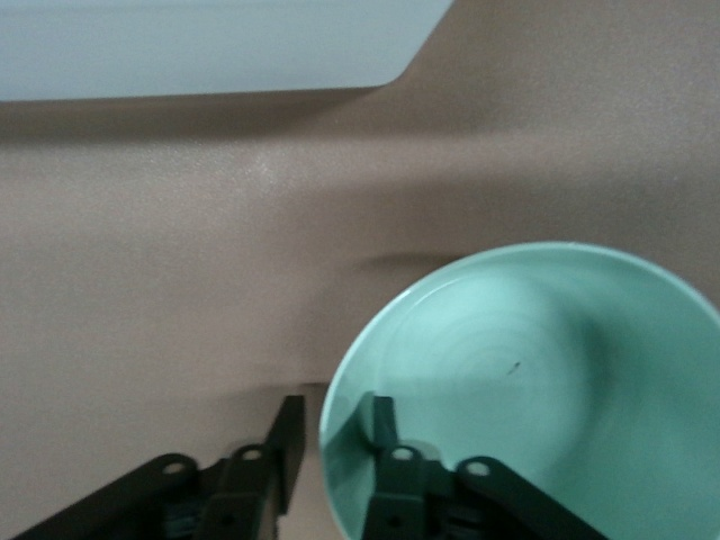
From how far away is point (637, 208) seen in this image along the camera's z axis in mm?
149

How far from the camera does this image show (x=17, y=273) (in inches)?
6.25

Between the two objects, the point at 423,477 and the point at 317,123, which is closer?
the point at 423,477

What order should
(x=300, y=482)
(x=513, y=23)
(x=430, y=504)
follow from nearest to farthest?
(x=430, y=504)
(x=513, y=23)
(x=300, y=482)

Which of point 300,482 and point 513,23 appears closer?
point 513,23

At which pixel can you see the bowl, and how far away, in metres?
(529, 383), 0.157 metres

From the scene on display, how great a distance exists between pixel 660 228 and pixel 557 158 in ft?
0.15

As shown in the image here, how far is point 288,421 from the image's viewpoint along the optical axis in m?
0.14

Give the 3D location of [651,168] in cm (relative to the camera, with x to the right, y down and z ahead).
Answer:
(9.8, -3.6, 14.6)

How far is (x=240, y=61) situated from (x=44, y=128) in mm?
72

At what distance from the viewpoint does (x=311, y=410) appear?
16.8cm

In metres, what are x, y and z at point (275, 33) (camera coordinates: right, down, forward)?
(-0.029, -0.078, 0.140)

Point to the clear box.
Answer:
(203, 45)

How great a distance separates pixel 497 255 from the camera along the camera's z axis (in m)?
0.13

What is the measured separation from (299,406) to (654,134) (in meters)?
0.15

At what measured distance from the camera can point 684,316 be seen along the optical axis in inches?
4.87

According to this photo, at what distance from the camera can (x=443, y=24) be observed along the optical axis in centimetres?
13.9

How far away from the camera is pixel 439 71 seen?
14.2 centimetres

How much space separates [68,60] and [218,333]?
10.4cm
